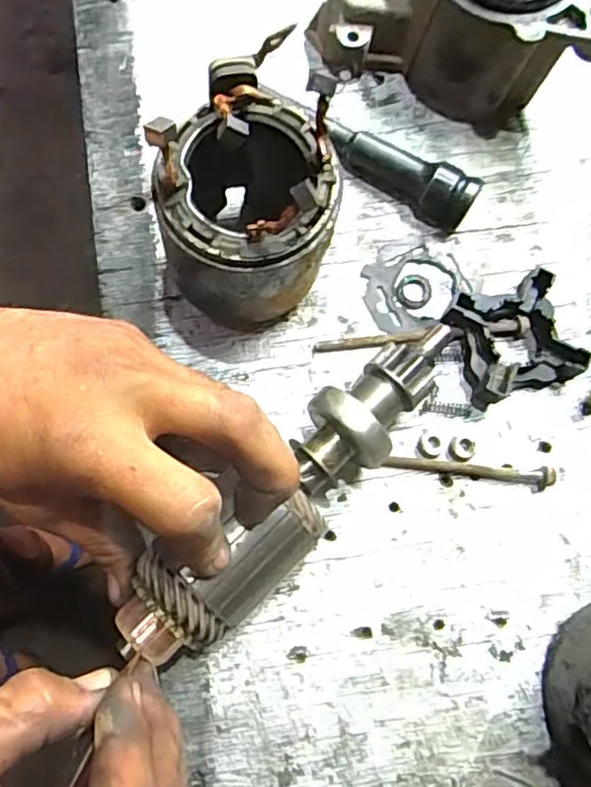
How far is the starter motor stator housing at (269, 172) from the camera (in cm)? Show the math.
Opposite edges: (268, 36), (268, 326)
Actual span ≈ 12.4 cm
Apparent span = 326 − 36 = 290 px
Focal length ≈ 640 px
Distance = focal length × actual span / apparent span = 640 × 12.4 / 290 = 27.4 cm
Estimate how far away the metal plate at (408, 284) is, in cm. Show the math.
Opposite edges: (366, 307), (462, 274)
Actual span ≈ 5.0 cm
Apparent span = √((462 − 366)² + (307 − 274)²) = 102 px
Distance = focal length × actual span / apparent span = 640 × 5.0 / 102 = 31.4 cm
